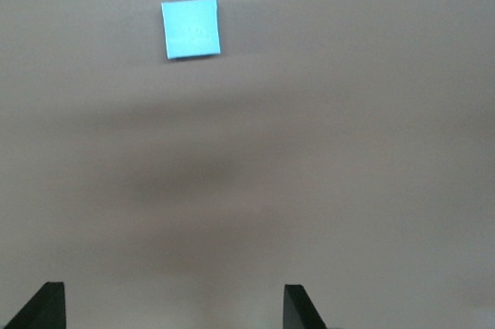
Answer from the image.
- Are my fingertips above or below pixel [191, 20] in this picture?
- below
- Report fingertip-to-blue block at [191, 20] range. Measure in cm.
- 36.9 centimetres
